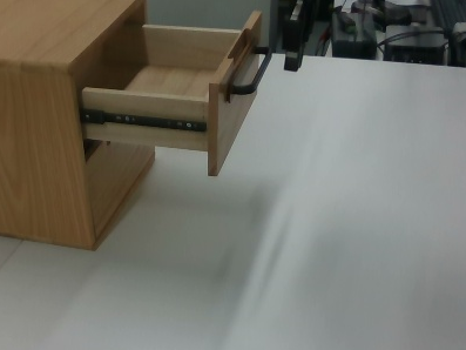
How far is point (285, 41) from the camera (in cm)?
104.4
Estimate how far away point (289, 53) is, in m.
1.074
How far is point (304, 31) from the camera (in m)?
1.049
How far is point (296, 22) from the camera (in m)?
1.005
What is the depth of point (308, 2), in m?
1.018
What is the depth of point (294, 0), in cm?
101.5
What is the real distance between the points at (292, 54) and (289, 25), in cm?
6.9
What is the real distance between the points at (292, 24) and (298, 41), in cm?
3.4
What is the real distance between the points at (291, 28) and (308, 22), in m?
0.041
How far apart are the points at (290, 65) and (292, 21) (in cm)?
9.0
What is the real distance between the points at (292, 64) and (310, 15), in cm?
7.5
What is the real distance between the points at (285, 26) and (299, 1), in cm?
4.0
